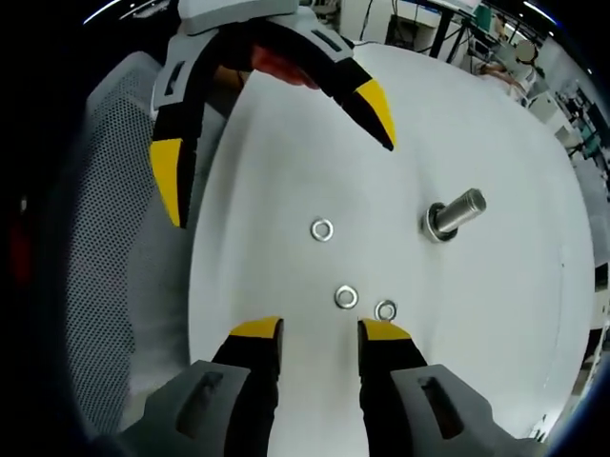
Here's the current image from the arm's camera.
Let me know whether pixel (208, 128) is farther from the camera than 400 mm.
No.

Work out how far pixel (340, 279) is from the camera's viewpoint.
That's 160 mm.

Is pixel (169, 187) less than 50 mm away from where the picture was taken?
No.

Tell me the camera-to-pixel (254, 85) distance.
It's 232 mm away.

